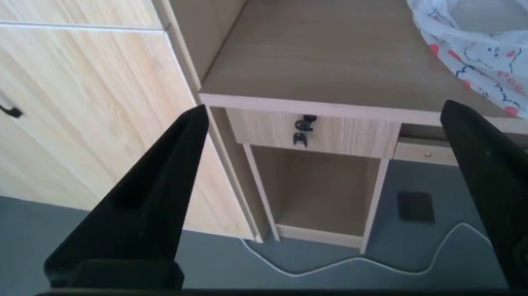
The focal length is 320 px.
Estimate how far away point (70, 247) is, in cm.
7.2
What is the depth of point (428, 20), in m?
0.503
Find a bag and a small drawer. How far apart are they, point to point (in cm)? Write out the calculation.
Bag: at (506, 1), depth: about 55.2 cm
Small drawer: at (348, 136), depth: about 54.0 cm
Gap across the image: about 36.2 cm
Depth gap = 55.2 - 54.0 = 1.2 cm
Total distance = sqrt(gap across the image^2 + depth gap^2) = sqrt(36.2^2 + 1.2^2) = 36.2 cm
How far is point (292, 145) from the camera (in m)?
0.581
